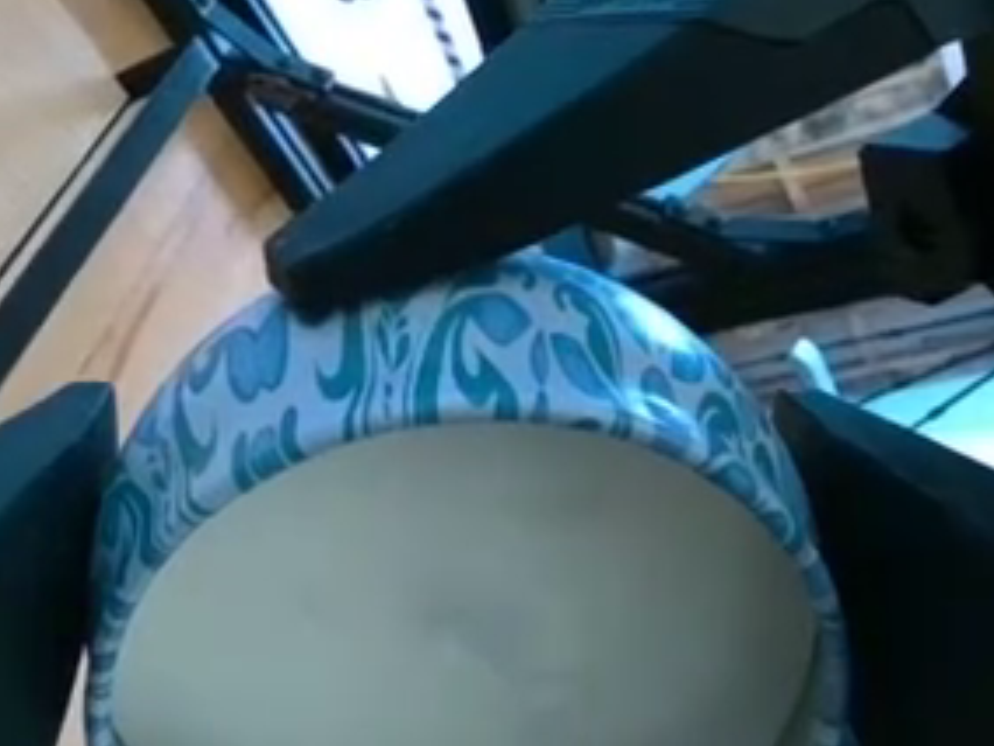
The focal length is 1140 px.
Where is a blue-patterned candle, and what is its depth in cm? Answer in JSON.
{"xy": [470, 544], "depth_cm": 9.2}
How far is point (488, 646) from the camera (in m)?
0.10
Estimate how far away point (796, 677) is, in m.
0.09
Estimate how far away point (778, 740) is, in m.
0.10
